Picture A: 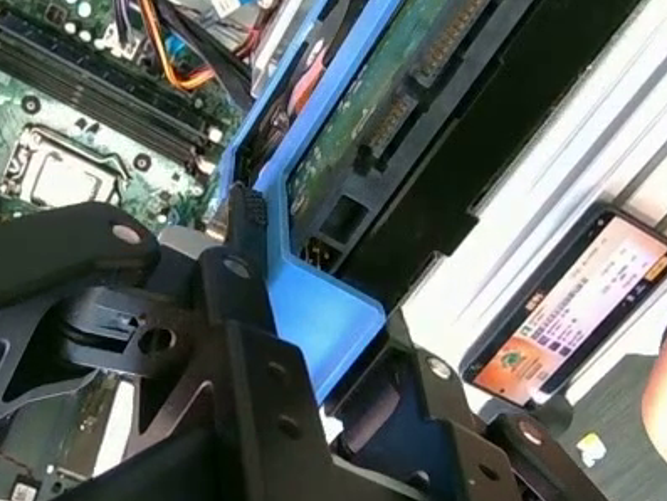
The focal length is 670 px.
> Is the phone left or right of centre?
Right.
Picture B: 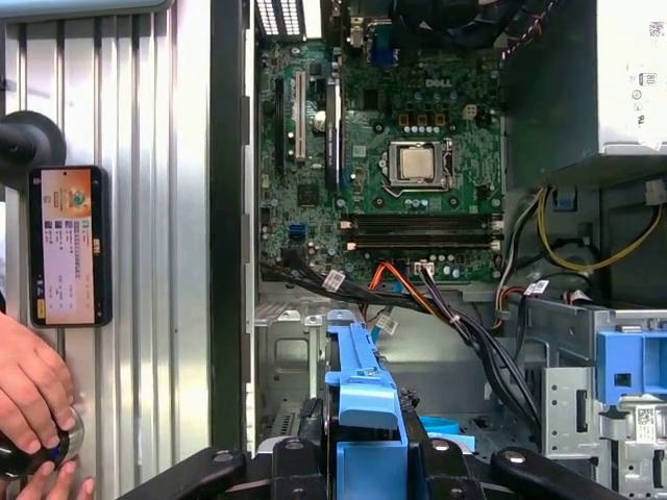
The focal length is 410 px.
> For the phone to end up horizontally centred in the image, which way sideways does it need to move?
Right.
